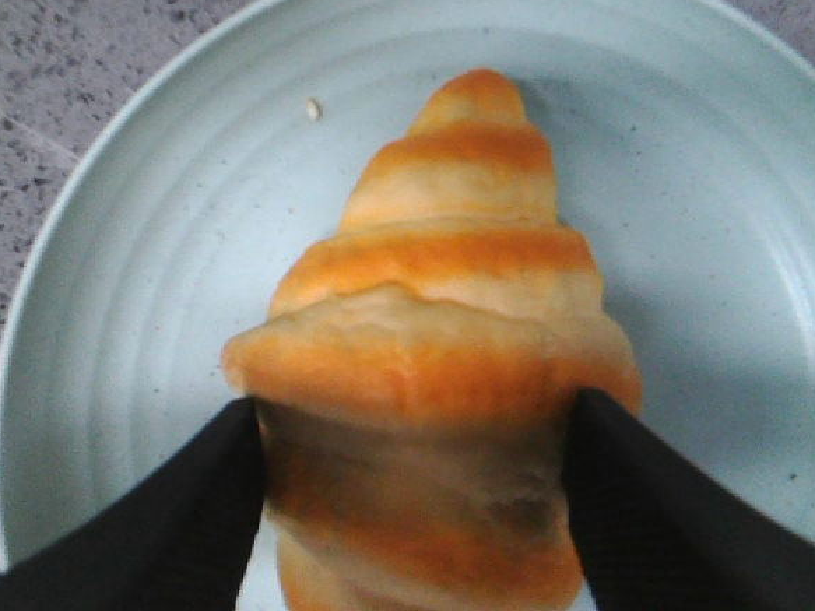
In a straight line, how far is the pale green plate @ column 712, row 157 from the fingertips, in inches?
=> 4.2 in
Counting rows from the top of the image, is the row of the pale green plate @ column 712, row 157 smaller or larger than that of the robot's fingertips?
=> smaller
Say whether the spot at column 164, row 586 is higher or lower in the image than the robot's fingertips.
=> lower
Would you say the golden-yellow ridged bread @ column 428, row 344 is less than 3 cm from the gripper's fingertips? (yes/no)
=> yes
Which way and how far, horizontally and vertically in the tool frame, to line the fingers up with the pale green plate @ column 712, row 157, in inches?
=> right by 2.8 in, up by 1.4 in
